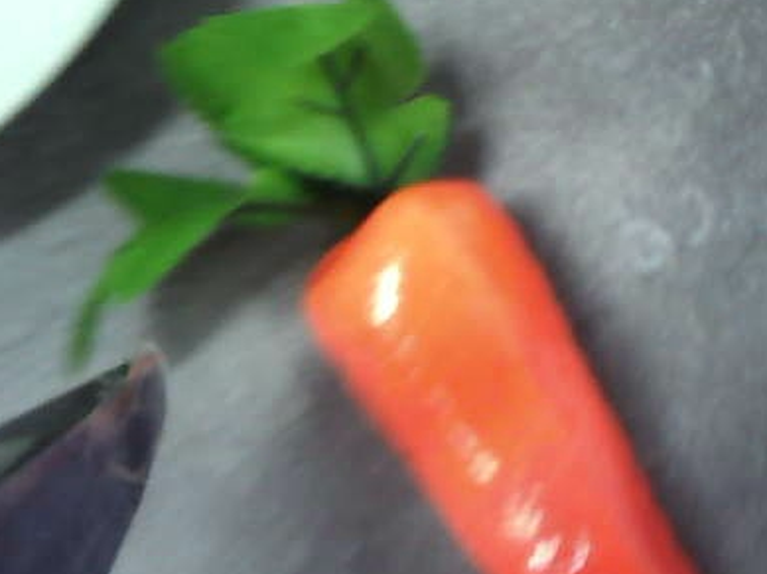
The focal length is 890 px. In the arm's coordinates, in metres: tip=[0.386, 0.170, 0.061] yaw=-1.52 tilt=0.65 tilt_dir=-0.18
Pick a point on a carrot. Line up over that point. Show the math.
Carrot: pixel (491, 427)
Where the gripper would land: (465, 382)
Offset right in the picture ≈ 0.006 m
Offset up in the picture ≈ -0.007 m
Picture right, in the arm's axes = (cos(yaw), sin(yaw)) = (cos(-1.52), sin(-1.52)) = (0.051, -0.999)
Picture up, in the arm's axes = (-sin(yaw), cos(yaw)) = (0.999, 0.051)
Move = offset right · picture right + offset up · picture up = 0.006 · (0.051, -0.999) + (-0.007) · (0.999, 0.051) = (-0.007, -0.006) m
Goal = tip + move = (0.386, 0.170) + (-0.007, -0.006) = (0.379, 0.164) m
Length of the move = √((-0.007)² + (-0.006)²) = 0.009 m
Already lined up (within 0.02 m)? 0.009 < 0.02, so yes
